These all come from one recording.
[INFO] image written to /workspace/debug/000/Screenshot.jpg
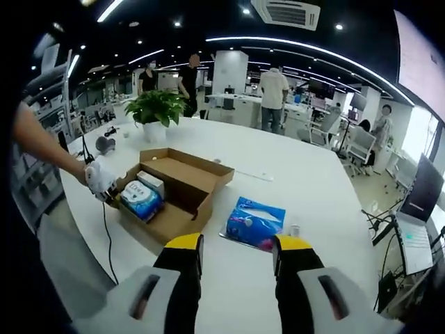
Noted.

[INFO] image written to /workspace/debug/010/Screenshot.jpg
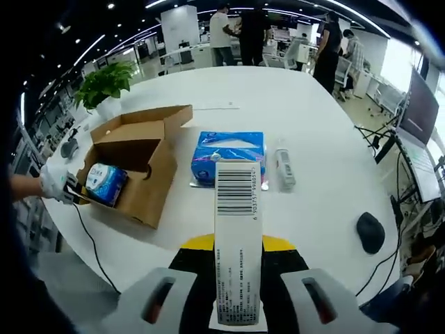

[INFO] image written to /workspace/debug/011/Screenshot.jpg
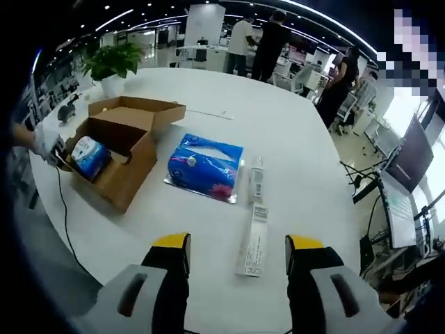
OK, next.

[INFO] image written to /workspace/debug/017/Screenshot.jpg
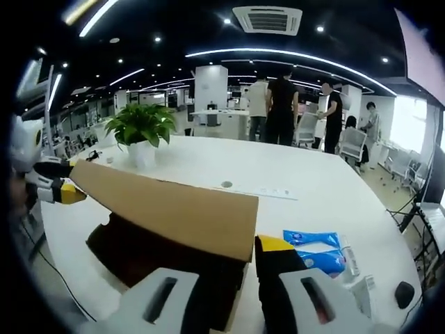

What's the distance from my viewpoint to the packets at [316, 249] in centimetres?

21 cm.

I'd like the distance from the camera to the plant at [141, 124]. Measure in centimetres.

52 cm.

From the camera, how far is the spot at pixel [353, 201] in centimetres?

Estimated at 41 cm.

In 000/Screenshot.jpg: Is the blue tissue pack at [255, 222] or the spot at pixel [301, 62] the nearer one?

Looks like the blue tissue pack at [255, 222].

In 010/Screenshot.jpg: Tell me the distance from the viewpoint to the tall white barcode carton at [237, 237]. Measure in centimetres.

Depth: 8 cm.

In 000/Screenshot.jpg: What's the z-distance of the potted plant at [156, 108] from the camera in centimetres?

That's 66 cm.

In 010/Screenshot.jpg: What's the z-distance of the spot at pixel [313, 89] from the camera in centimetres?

Depth: 58 cm.

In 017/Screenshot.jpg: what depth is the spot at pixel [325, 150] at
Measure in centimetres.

232 cm from the camera.

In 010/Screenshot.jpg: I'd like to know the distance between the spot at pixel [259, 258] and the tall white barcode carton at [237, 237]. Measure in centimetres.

I get 2 cm.

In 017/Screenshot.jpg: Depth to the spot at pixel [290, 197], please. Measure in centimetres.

The depth is 45 cm.

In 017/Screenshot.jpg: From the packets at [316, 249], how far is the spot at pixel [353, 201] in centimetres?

About 37 cm, straight-line.

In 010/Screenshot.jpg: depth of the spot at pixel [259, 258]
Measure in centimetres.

Around 7 cm.

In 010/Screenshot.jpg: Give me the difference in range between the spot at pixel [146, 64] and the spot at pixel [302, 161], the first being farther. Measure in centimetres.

The spot at pixel [146, 64] is 335 cm farther back.

